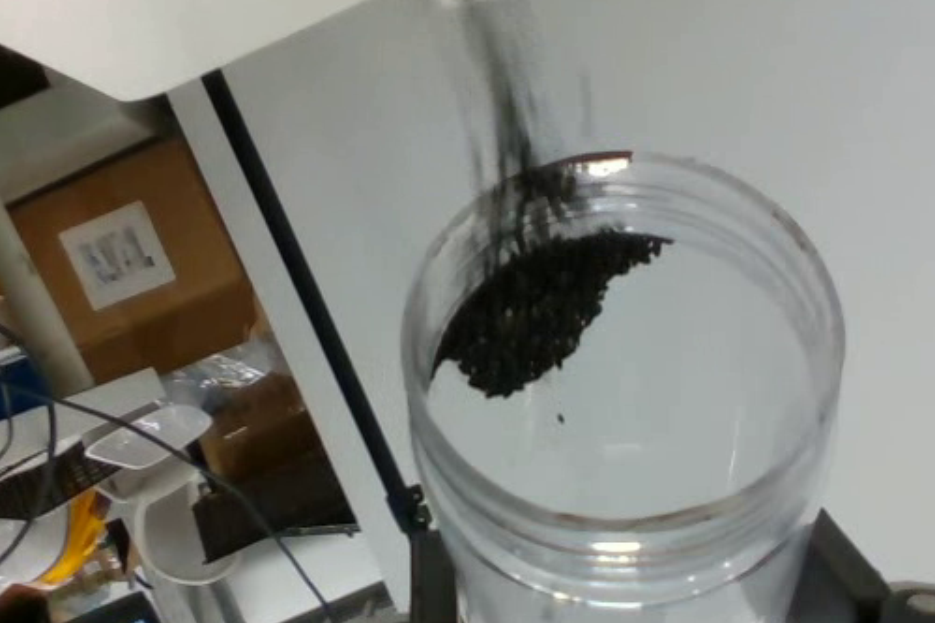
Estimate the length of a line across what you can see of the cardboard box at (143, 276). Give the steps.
Physical size ≈ 24.0 cm
Edge pixels: (94, 169), (184, 364)
Size in the image = √((184 − 94)² + (364 − 169)²) = 215 px
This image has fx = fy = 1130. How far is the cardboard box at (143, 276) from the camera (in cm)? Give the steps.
Distance from the camera = focal length × physical size / size in the image = 1130 × 24.0 / 215 = 126.1 cm
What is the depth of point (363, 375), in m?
1.121
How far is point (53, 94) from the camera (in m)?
1.124
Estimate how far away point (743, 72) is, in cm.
96.9
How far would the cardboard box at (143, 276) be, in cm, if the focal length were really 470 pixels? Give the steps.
Distance from the camera = focal length × physical size / size in the image = 470 × 24.0 / 215 = 52.5 cm
